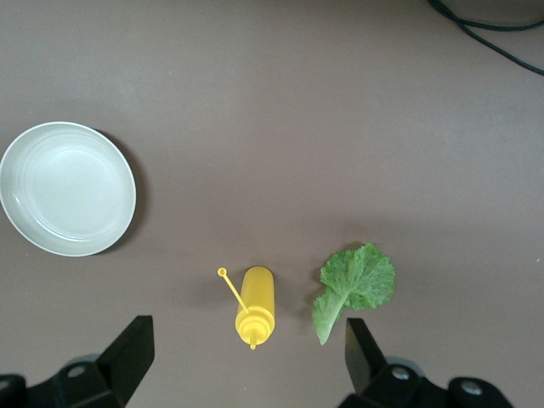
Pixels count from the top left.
Q1. Give the horizontal offset in the image from the fingertips to the leaf at pixel column 358, row 276. I need it in millimeters.
A1. 144 mm right

Q2. From where this photo was taken, how far away is the leaf at pixel column 358, row 276 (millimeters)?
A2. 507 mm

Q3. Is the yellow squeeze bottle at pixel column 256, row 320 still farther away than 300 mm along the line the tool tip is pointing?
A3. No

